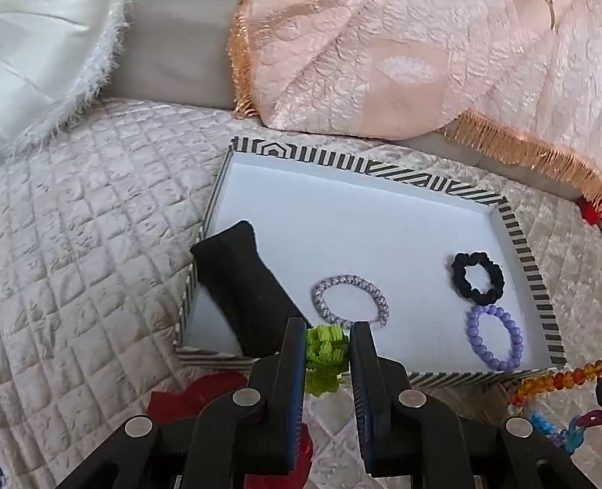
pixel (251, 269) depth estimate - 0.249 metres
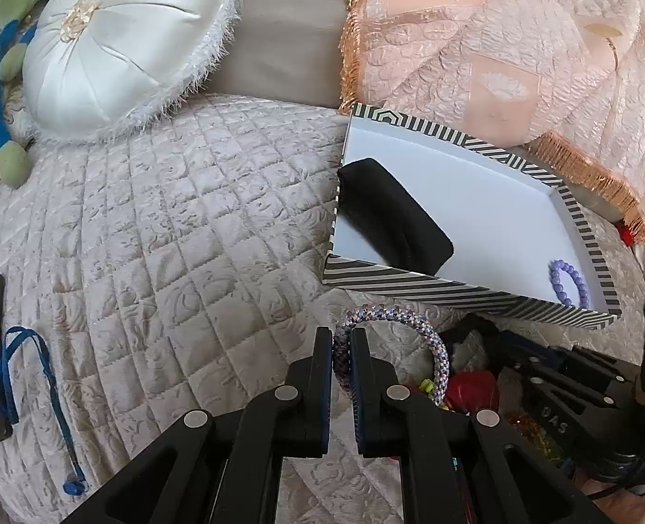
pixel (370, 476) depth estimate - 0.133 metres
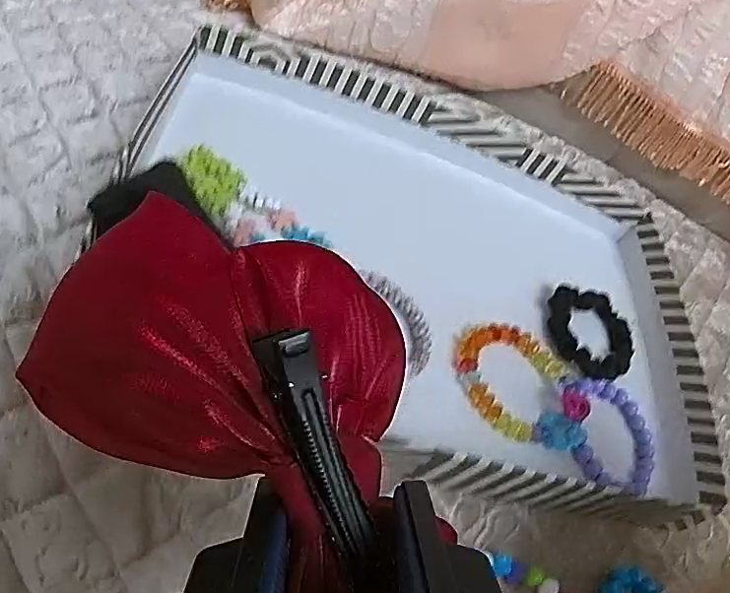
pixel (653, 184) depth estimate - 0.529 metres
